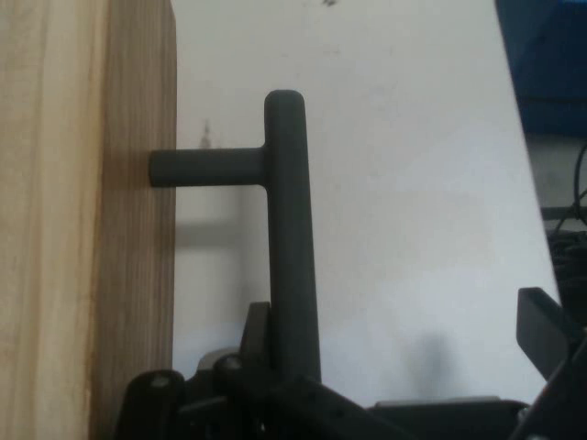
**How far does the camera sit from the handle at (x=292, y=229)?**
I'd estimate 0.173 m.

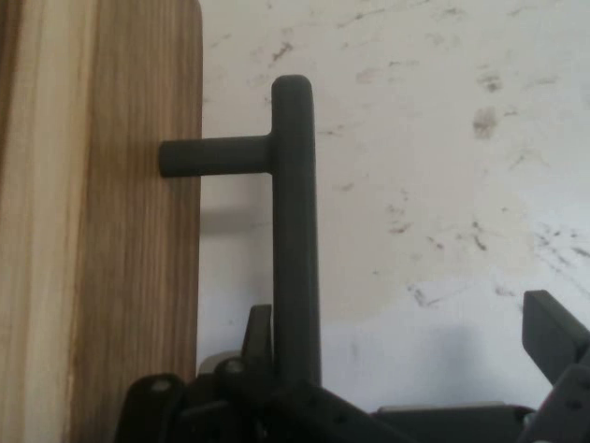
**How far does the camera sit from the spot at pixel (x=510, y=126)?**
I'd estimate 0.259 m.

